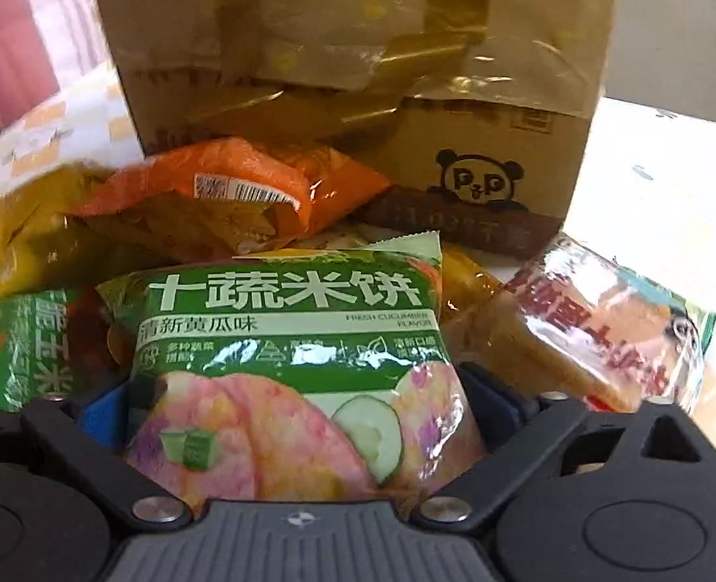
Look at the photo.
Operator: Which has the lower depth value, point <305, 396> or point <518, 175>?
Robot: Point <305, 396>
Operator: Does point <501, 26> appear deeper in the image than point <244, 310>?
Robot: Yep
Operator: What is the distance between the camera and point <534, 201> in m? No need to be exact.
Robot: ~0.24 m
